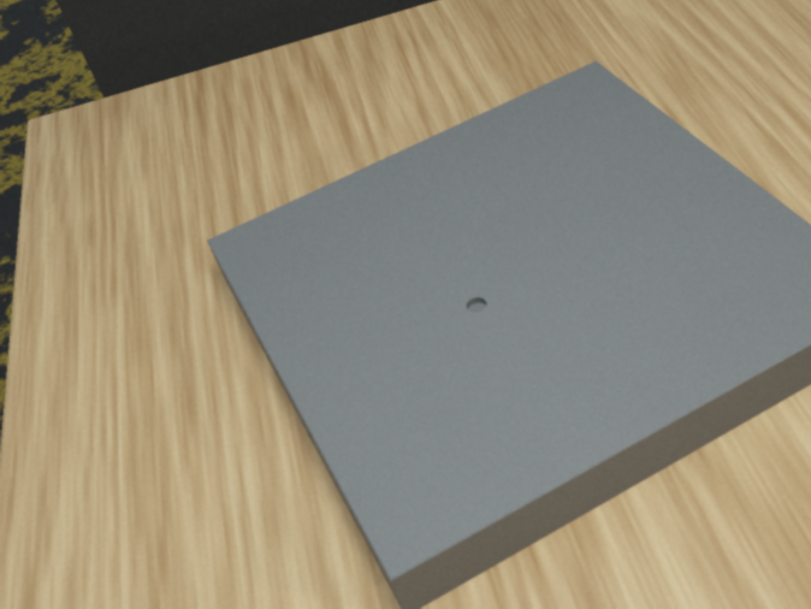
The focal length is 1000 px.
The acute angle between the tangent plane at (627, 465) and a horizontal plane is 90°.
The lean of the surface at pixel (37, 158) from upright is 90°.
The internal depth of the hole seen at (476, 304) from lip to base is 0.003 meters.
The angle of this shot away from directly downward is 45°.
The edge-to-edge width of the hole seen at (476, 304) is 0.008 meters.
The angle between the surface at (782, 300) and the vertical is 90°.
